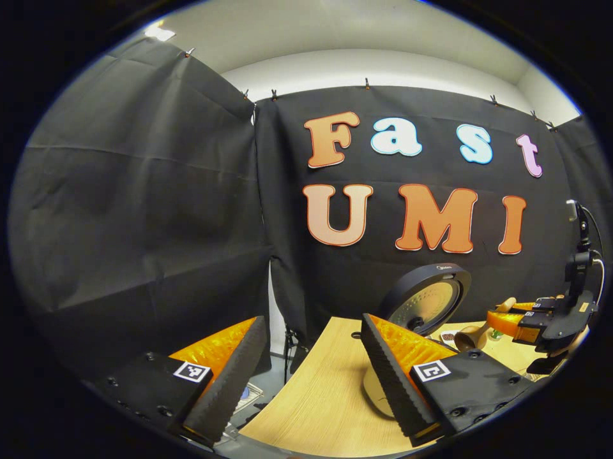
How far from the point at <313, 232> is the point at <227, 271>? Measure in metres.
Answer: Best guess: 0.463 m.
How far away does the point at <174, 154> sit from the point where this was shot? Measure in metres.
Answer: About 0.538 m from the camera.
From this vantage point, how far off is the point at <280, 340>? Measure in metres.
Answer: Depth: 1.187 m.
In this picture, how far from the camera is the point at <175, 211>? Measure in metres.
Answer: The depth is 0.560 m.
how far is it the point at <233, 166> to the point at <174, 154>
Measure in metres.
Answer: That's roughly 0.354 m.
Estimate the distance that separates the point at <280, 340> and the point at <175, 211>. Measure in metres.
Answer: They're about 1.142 m apart.
For the point at <227, 271> and the point at <267, 384>, whose distance to the camera is larger?
Answer: It's the point at <267, 384>.
